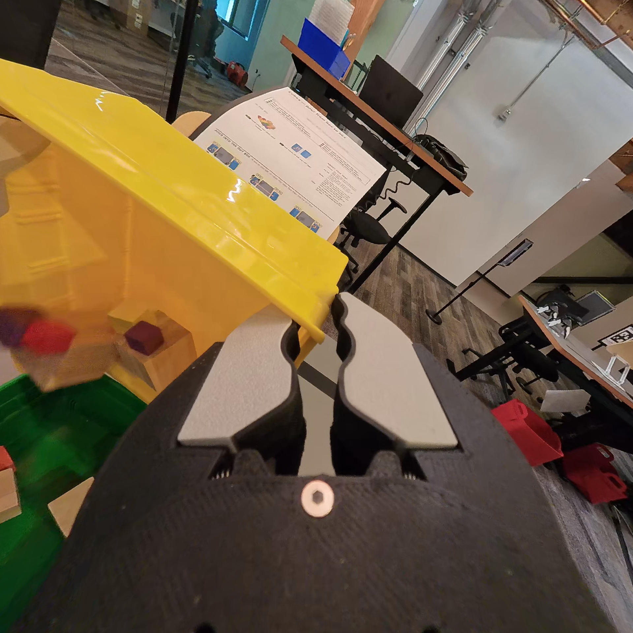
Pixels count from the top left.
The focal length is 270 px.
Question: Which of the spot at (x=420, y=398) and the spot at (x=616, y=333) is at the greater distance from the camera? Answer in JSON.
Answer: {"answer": "spot at (x=616, y=333)"}

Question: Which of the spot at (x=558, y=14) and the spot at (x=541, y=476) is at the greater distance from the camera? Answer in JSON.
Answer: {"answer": "spot at (x=558, y=14)"}

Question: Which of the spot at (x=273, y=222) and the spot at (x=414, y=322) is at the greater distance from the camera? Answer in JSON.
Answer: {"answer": "spot at (x=414, y=322)"}

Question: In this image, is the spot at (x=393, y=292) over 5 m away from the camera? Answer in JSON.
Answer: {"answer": false}

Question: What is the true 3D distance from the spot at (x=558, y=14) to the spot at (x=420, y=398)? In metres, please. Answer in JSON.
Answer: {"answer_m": 4.73}

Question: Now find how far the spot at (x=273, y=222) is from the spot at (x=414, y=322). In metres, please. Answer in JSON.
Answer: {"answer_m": 2.97}

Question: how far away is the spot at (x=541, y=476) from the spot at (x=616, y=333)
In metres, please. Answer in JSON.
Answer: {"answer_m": 1.80}

